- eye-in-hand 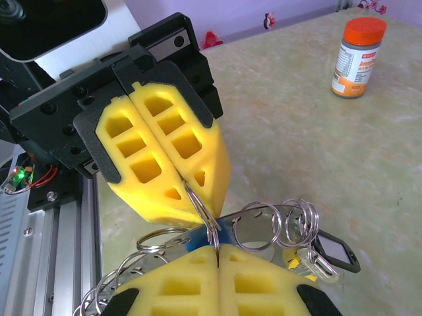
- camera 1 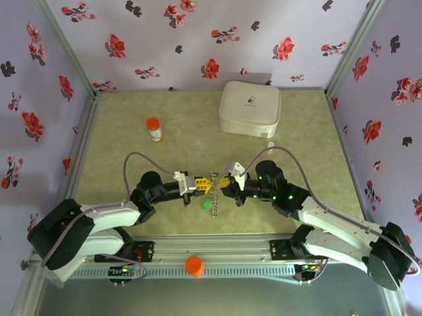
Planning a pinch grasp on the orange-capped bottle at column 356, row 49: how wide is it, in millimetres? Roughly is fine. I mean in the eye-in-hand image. Approx. 52 mm.
